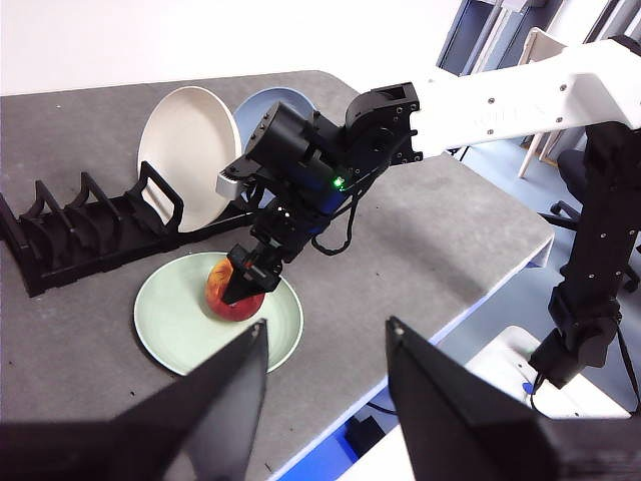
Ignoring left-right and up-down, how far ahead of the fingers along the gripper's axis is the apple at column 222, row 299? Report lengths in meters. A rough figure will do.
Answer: Roughly 0.35 m.
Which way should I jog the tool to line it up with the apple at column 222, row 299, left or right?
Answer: Left.
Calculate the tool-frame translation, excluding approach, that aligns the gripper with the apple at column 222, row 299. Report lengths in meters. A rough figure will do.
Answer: Left 0.12 m, then down 0.17 m.
